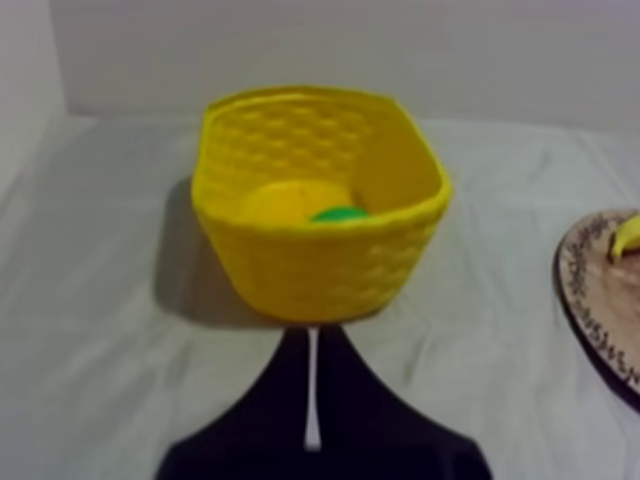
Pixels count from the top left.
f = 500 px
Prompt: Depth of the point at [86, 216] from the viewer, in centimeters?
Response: Approximately 49.4 centimeters.

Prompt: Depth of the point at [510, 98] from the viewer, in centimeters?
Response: Approximately 69.4 centimeters.

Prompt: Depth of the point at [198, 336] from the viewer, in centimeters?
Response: Approximately 37.7 centimeters.

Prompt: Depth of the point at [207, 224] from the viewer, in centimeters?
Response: Approximately 32.7 centimeters.

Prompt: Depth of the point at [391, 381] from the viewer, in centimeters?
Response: Approximately 35.2 centimeters.

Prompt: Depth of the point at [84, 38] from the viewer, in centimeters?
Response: Approximately 61.2 centimeters.

